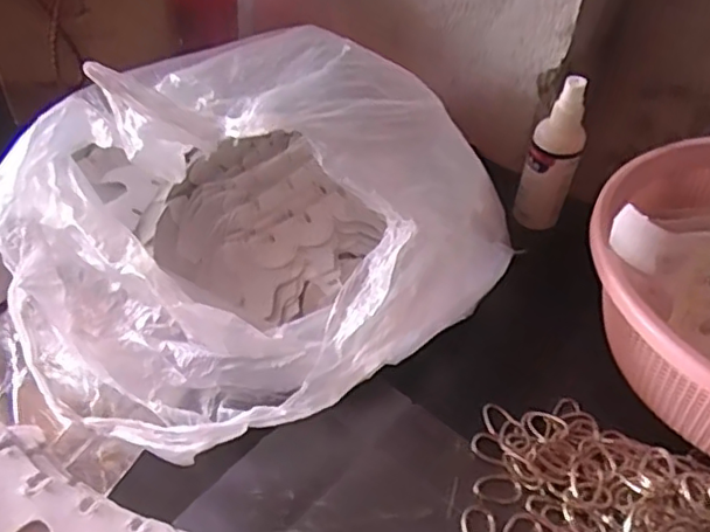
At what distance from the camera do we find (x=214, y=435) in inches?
16.78

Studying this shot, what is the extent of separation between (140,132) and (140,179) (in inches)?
5.53

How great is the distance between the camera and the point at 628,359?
496mm

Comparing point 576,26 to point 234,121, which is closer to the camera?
point 234,121

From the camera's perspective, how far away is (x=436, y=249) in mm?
443

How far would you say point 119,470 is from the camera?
445 millimetres

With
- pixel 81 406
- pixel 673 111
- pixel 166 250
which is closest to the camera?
pixel 81 406

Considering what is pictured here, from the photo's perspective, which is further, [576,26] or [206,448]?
[576,26]

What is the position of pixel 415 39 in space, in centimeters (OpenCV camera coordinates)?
(5.6, -21.5, 69.3)

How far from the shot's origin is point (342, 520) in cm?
42.9

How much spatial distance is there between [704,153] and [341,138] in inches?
11.12

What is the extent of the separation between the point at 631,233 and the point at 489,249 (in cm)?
9.6

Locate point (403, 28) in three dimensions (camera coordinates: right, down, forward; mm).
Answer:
(45, -227, 698)

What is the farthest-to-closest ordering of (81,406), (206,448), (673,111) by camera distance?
(673,111), (81,406), (206,448)

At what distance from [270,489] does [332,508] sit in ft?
0.13

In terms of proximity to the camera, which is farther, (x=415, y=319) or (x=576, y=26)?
(x=576, y=26)

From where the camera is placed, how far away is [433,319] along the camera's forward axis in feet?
1.50

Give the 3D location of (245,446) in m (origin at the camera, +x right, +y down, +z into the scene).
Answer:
(-0.072, 0.118, 0.455)

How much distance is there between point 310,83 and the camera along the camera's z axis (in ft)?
1.52

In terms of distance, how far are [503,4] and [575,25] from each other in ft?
0.21

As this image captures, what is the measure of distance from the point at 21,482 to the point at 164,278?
155 mm

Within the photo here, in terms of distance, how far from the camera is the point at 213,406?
46.2 centimetres

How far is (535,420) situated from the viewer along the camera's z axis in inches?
19.18
